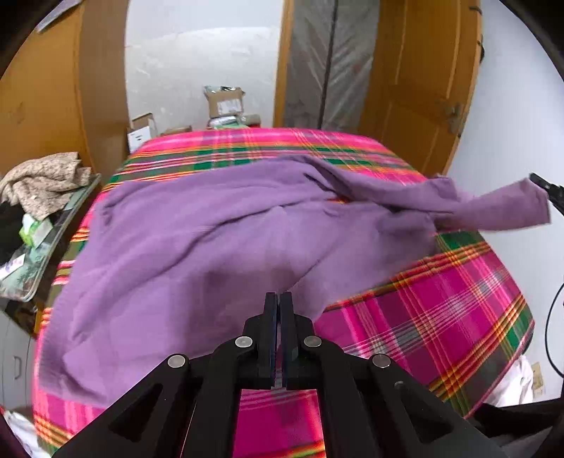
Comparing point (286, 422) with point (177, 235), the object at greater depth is point (177, 235).
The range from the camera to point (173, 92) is 96.6 centimetres.
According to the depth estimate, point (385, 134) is 132.5 centimetres from the camera.
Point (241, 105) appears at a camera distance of 105.3 centimetres.
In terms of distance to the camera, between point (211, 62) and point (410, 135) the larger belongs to point (410, 135).
